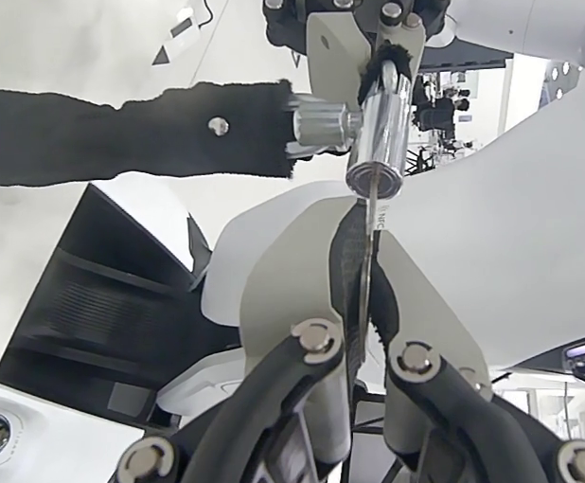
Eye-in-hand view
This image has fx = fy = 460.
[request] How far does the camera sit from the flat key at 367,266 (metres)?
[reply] 0.117 metres
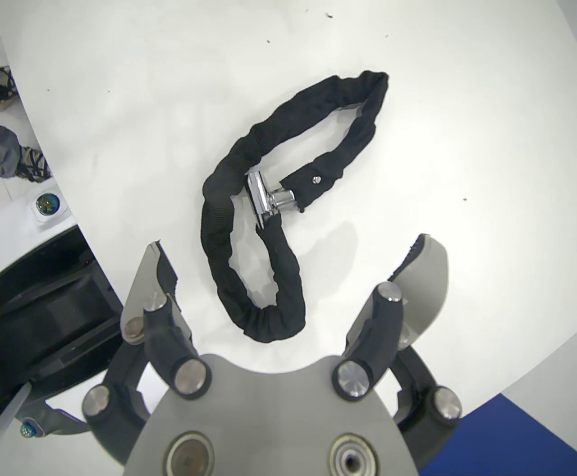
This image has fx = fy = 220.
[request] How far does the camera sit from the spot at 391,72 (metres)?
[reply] 0.197 metres
